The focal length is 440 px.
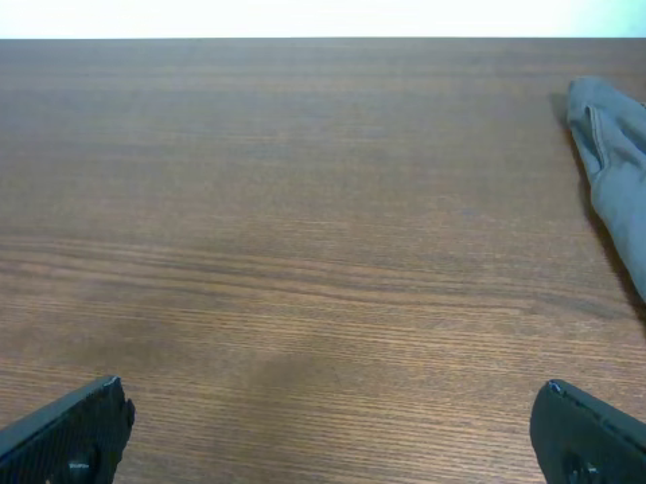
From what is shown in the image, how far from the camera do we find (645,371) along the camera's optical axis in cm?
23.1

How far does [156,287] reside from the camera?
0.959ft

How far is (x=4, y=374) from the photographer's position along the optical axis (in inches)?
9.96

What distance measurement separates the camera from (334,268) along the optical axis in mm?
295

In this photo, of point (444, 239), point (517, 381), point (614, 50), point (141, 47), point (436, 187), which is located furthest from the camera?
point (141, 47)

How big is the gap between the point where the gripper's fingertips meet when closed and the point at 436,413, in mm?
150

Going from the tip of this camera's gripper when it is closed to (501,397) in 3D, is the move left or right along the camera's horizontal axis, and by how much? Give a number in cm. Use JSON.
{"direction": "right", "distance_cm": 9.2}

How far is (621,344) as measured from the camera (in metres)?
0.24

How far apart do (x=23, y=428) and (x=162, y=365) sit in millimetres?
193

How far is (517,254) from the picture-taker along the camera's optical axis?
0.29 metres

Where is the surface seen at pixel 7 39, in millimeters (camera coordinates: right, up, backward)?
(-450, 289, -623)

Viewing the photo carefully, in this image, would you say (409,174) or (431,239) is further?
(409,174)

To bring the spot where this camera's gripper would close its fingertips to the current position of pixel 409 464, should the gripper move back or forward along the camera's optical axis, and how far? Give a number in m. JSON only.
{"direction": "forward", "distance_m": 0.112}

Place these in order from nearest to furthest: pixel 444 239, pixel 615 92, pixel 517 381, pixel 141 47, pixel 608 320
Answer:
1. pixel 517 381
2. pixel 608 320
3. pixel 444 239
4. pixel 615 92
5. pixel 141 47

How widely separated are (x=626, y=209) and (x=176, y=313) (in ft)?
1.01

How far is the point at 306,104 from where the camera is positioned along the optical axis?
45.1 centimetres

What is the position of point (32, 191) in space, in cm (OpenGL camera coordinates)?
(-24.6, 4.3, -37.2)

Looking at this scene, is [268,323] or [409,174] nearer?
[268,323]

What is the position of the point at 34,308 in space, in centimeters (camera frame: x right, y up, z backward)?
(-18.7, -4.3, -28.5)

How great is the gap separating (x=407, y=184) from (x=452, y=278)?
10.0 cm

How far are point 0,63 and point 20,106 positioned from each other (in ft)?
0.48

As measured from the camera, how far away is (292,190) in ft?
1.17

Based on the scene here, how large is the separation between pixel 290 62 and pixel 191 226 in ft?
0.94

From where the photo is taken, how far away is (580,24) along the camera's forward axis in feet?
1.72

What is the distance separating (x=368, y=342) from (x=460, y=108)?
281 mm

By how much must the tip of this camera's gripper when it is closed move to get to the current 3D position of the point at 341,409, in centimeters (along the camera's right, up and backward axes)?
(0.8, -5.3, -13.3)

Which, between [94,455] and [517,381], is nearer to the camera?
[94,455]
